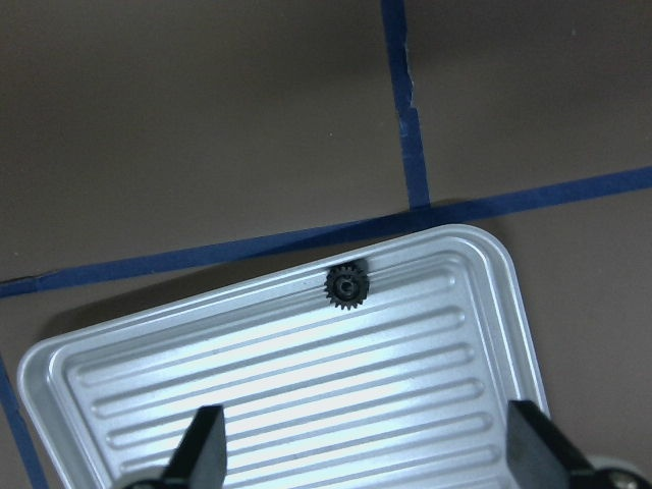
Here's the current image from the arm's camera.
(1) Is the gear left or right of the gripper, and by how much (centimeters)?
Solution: Left 0.3 cm
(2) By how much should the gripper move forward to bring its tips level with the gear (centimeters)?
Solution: Around 6.0 cm
